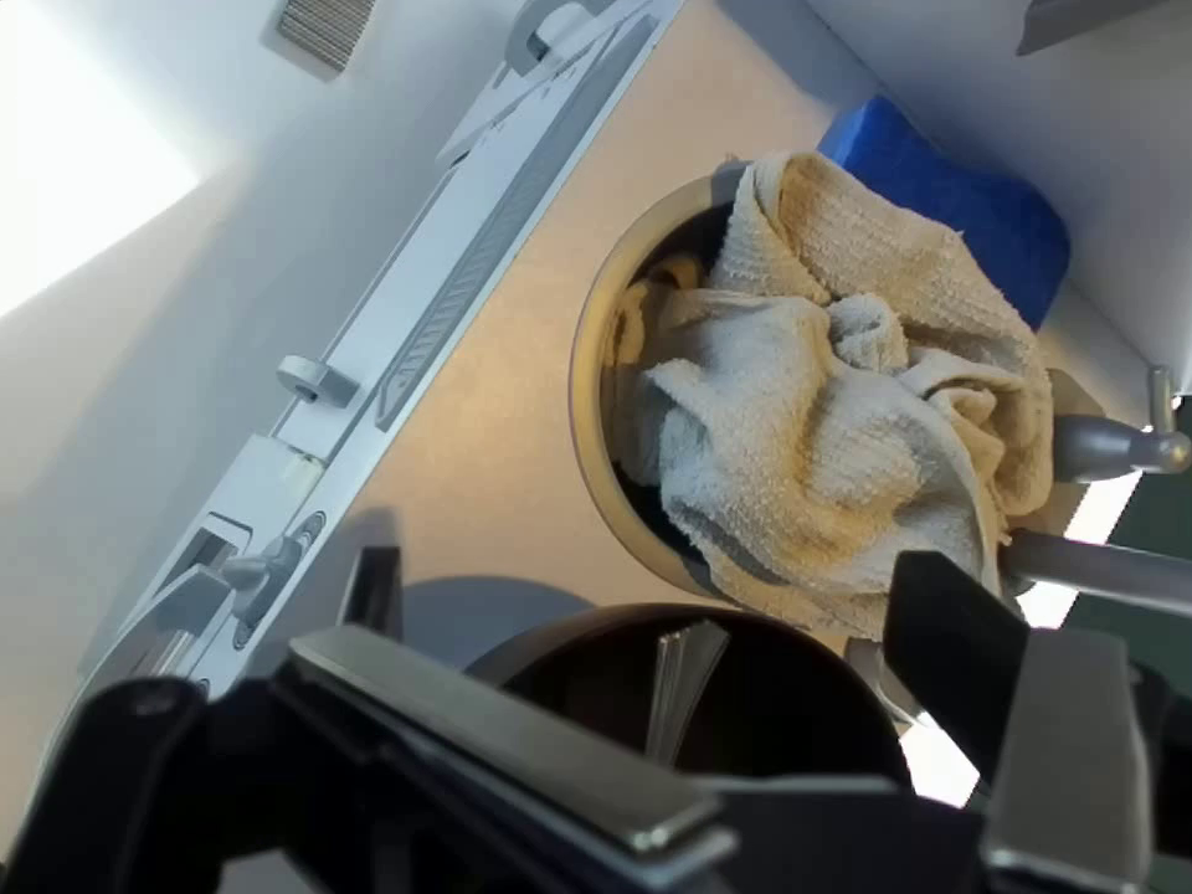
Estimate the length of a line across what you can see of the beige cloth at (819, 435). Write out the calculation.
Real span ~ 15.1 cm
Endpoints: (729, 593), (940, 225)
Apparent span = sqrt((940 - 729)**2 + (593 - 225)**2) = 424 px
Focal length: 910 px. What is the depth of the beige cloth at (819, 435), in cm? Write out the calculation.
Depth = focal length * real span / apparent span = 910 * 15.1 / 424 = 32.4 cm
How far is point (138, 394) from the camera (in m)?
0.691
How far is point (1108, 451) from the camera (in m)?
0.347
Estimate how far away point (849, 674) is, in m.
0.246
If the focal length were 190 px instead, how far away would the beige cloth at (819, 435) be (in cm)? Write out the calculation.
Depth = focal length * real span / apparent span = 190 * 15.1 / 424 = 6.8 cm
